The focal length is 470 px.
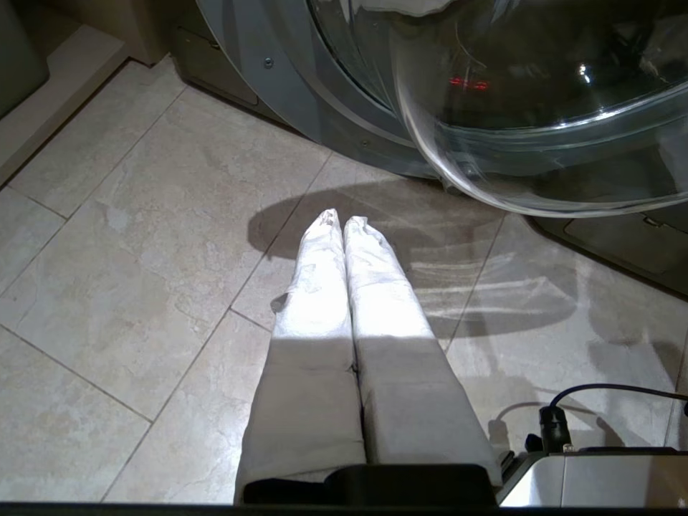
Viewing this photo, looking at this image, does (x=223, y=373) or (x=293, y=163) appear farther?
(x=293, y=163)

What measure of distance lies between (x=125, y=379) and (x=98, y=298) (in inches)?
6.16

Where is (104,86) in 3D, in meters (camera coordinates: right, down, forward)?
(-0.523, -0.375, 0.973)

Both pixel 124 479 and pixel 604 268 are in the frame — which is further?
pixel 604 268

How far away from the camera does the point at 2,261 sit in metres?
0.793

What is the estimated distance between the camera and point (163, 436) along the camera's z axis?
0.701 metres

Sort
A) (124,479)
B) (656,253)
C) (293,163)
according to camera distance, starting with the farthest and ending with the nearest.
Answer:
(293,163) > (656,253) > (124,479)

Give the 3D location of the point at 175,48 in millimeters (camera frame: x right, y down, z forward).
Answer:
(-334, -417, 900)

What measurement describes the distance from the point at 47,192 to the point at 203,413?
21.04 inches

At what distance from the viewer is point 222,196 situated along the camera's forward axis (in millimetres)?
885

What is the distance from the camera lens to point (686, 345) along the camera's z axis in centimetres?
83.6

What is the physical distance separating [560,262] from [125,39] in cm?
97.5

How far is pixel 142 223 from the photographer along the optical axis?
2.779ft

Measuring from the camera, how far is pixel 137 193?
0.872 metres

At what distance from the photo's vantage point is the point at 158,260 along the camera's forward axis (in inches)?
32.27

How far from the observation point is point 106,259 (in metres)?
0.811

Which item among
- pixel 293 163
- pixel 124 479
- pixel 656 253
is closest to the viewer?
pixel 124 479

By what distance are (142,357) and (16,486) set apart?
0.256 m

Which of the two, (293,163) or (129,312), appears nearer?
(129,312)

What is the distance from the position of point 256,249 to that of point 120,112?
0.440 m

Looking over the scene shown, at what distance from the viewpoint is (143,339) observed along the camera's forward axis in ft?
2.491

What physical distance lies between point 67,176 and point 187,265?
1.049 feet

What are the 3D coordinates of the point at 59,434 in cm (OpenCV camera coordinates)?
(-44.6, 27.8, 68.7)
